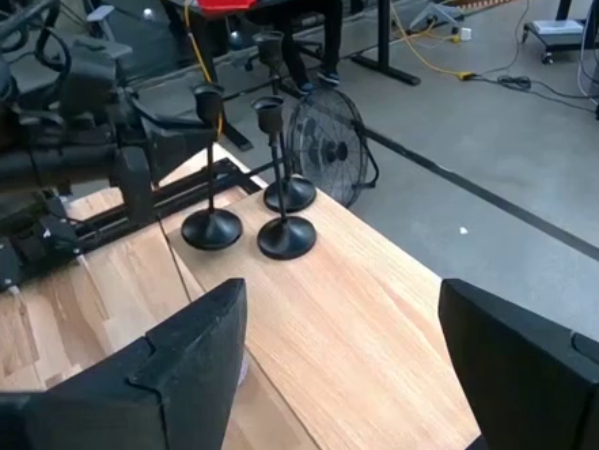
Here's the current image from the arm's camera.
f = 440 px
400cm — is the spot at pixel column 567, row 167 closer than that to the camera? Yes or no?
Yes
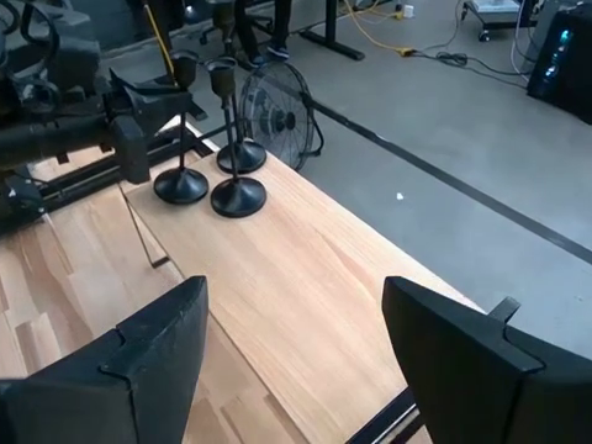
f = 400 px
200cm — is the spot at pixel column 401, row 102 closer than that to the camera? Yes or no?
No
